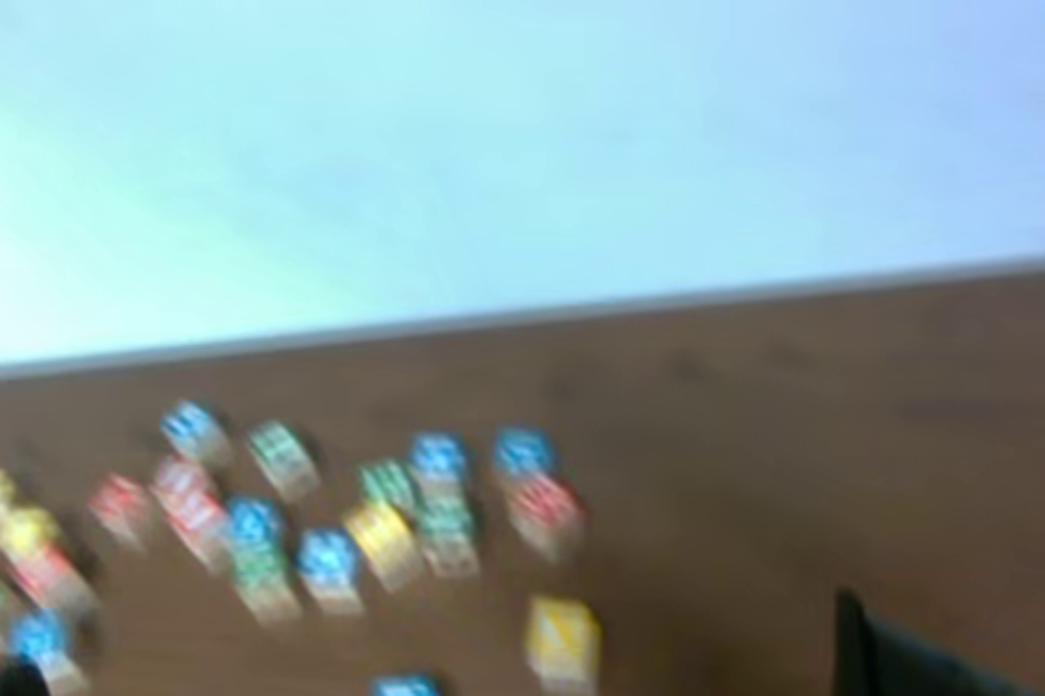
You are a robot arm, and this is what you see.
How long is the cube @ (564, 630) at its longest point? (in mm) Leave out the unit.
52
